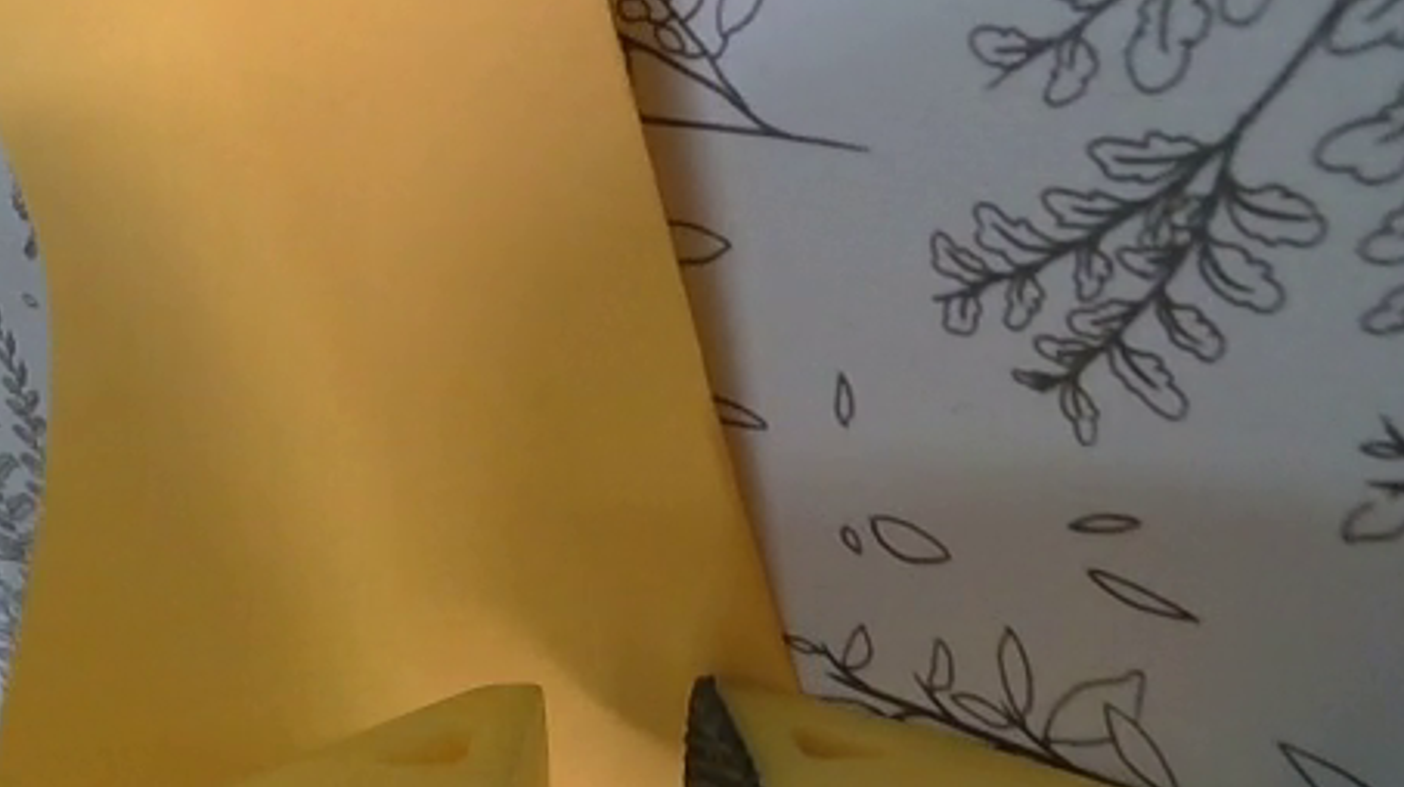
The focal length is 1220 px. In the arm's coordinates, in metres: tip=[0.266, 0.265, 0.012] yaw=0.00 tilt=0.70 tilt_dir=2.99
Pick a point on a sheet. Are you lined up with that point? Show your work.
Sheet: at (308, 150)
Spot straight below the gripper: (659, 717)
Error right in the image: about -0.035 m
Error up in the image: about 0.041 m
Image right, in the arm's axes = (cos(yaw), sin(yaw)) = (cos(0.00), sin(0.00)) = (1.000, 0.000)
Image up, in the arm's axes = (-sin(yaw), cos(yaw)) = (0.000, 1.000)
Move = error right * image right + error up * image up = -0.035 * (1.000, 0.000) + 0.041 * (0.000, 1.000) = (-0.035, 0.041) m
New position = tip + move = (0.266, 0.265) + (-0.035, 0.041) = (0.231, 0.306) m
Length of the move = sqrt((-0.035)^2 + 0.041^2) = 0.054 m
Lined up (within 0.02 m)? 0.054 >= 0.02, so no
